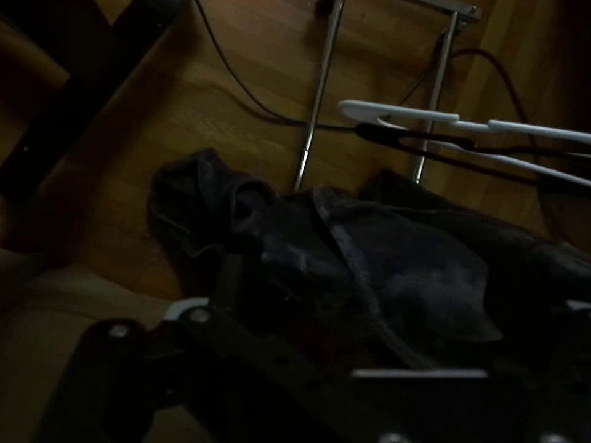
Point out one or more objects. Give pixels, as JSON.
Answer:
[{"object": "white hanger", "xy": [404, 112]}, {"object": "black coat hanger", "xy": [383, 133]}]

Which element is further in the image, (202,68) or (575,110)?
(575,110)

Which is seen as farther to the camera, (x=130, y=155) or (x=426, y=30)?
(x=426, y=30)

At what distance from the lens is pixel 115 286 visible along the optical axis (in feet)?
3.139

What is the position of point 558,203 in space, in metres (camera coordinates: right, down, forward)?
(0.685, -0.046, 1.211)

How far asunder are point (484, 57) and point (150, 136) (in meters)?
0.844

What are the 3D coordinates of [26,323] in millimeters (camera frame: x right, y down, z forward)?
(-343, 130, 564)

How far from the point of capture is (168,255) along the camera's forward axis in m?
1.023

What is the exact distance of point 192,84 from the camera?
1022 millimetres

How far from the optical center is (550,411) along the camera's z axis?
0.076m

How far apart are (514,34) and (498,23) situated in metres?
0.051

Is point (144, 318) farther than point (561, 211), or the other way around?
point (561, 211)

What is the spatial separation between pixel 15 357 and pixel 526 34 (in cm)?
129.7

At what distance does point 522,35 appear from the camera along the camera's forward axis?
1.173 metres

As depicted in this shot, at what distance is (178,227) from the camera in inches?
37.61

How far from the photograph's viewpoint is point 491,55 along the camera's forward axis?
1157 millimetres

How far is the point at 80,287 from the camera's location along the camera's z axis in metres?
0.809

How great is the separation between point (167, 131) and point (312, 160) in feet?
1.120
